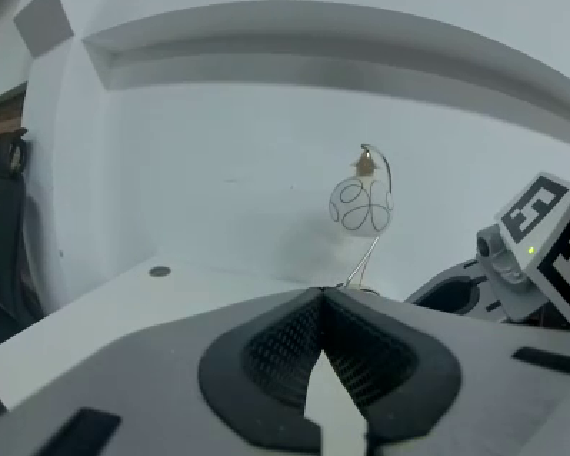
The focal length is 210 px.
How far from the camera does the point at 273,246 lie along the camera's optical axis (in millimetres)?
662

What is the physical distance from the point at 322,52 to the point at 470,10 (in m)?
0.42

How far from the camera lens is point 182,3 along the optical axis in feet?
1.17

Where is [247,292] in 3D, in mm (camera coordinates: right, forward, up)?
(-105, 611, -180)

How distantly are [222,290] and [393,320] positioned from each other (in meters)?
0.59

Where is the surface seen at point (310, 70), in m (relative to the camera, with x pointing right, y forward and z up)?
(0.060, 0.496, 0.436)

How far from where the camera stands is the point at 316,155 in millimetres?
564

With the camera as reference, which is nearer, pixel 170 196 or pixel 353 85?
pixel 353 85

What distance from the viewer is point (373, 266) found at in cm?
62.5

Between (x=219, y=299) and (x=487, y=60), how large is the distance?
1.01 metres

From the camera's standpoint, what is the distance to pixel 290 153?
57.6cm

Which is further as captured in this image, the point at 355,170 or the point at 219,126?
the point at 219,126

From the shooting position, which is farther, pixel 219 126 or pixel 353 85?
pixel 219 126

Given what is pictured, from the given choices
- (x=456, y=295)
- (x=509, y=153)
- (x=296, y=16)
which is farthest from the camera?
(x=509, y=153)

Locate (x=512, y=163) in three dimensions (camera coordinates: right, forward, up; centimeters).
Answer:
(73.4, 44.7, 17.7)

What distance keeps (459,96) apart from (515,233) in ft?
2.01

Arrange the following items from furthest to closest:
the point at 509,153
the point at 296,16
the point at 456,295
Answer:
the point at 509,153 → the point at 296,16 → the point at 456,295

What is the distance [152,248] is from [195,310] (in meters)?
0.38

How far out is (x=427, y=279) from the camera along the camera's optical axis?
1.987 feet

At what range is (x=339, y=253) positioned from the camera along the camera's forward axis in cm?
63.2

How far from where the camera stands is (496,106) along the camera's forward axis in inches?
15.96

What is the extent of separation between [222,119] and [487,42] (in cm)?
76.8

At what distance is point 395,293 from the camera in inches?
25.06
